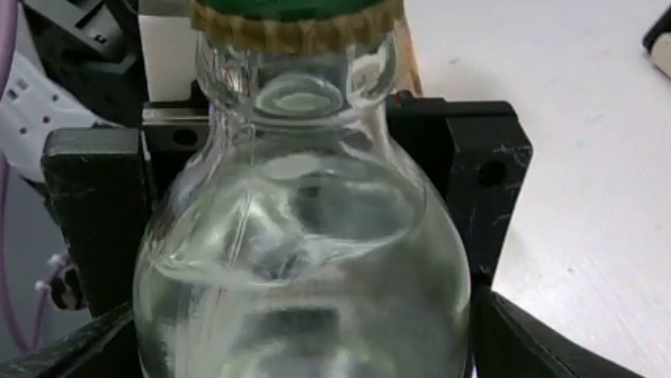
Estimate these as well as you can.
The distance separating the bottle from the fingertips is 6.2 centimeters.
